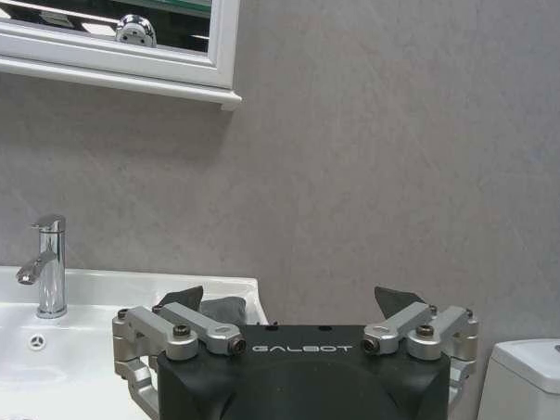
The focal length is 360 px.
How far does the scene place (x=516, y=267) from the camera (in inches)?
38.81

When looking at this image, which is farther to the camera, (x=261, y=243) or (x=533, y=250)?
(x=533, y=250)

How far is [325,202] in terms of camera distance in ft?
2.760

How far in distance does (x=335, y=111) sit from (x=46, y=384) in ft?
2.517

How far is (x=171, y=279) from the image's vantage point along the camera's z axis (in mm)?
765

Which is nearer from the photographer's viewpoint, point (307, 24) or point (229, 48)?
point (229, 48)

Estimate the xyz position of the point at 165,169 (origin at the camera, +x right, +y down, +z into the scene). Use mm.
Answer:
(-239, -85, 750)

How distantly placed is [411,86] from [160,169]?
0.599 m

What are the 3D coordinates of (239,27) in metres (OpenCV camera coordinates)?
(-0.083, -0.377, 0.743)

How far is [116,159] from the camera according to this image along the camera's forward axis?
0.726m

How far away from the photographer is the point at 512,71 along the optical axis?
904 millimetres

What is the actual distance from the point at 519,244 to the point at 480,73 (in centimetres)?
46.0

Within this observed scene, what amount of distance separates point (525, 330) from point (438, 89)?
0.714 metres

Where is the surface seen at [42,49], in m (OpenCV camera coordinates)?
(-0.386, -0.261, 0.575)

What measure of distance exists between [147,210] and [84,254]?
0.157 metres

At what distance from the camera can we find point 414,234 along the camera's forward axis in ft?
2.969

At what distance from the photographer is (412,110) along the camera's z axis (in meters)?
0.858

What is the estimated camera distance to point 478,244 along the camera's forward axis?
37.40 inches

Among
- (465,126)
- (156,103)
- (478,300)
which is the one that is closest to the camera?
(156,103)

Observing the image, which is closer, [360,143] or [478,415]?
[360,143]

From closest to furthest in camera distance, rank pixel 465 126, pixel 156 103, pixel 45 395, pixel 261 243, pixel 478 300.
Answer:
pixel 45 395
pixel 156 103
pixel 261 243
pixel 465 126
pixel 478 300

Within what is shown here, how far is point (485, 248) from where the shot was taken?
3.138ft

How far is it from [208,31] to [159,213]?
370 mm
